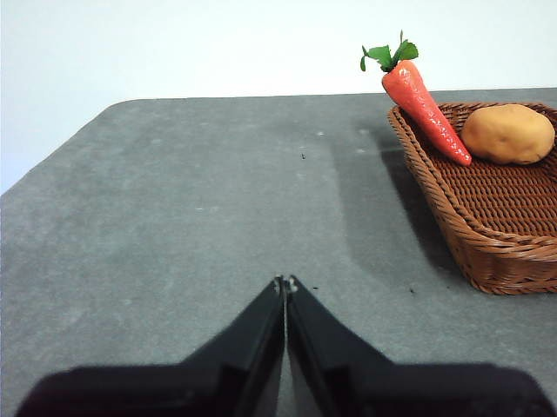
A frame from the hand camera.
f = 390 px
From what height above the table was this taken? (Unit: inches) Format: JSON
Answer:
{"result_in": 8.4}
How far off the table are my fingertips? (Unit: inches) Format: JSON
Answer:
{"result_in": 4.7}
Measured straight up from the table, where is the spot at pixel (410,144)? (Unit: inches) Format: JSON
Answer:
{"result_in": 2.4}
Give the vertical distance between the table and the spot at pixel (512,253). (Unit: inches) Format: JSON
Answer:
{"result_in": 2.3}
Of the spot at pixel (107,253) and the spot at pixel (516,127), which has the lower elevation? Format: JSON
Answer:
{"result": "spot at pixel (107,253)"}
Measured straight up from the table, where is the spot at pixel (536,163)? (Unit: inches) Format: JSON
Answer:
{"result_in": 0.6}
